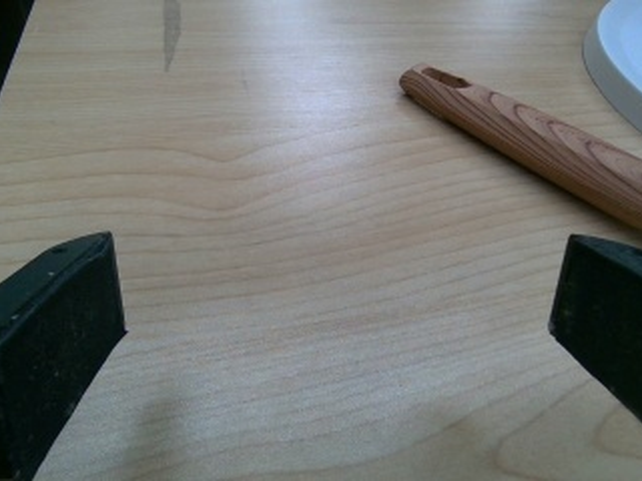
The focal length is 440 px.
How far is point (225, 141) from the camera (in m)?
0.172
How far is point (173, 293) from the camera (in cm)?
12.8
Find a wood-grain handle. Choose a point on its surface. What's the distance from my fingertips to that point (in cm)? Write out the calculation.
Where the fingertips would meet: at (330, 248), depth ≈ 11.2 cm
Wood-grain handle: at (632, 189), depth ≈ 14.1 cm
Ahead = object depth - fingertip depth = 14.1 - 11.2 = 2.9 cm
Right of the fingertips ≈ 10.2 cm
Down from the fingertips ≈ -1.9 cm
Distance = √(ahead² + right² + down²) = √(2.9² + 10.2² + (-1.9)²) = 10.8 cm
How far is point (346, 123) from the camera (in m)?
0.182
